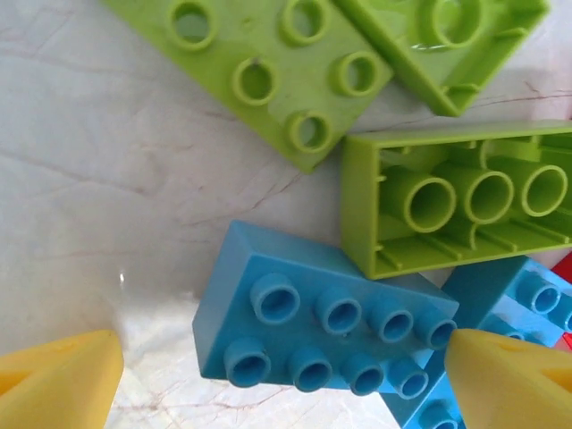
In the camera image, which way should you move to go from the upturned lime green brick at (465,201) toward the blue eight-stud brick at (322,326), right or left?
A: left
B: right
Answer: A
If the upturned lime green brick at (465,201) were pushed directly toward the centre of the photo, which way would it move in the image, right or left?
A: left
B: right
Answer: A
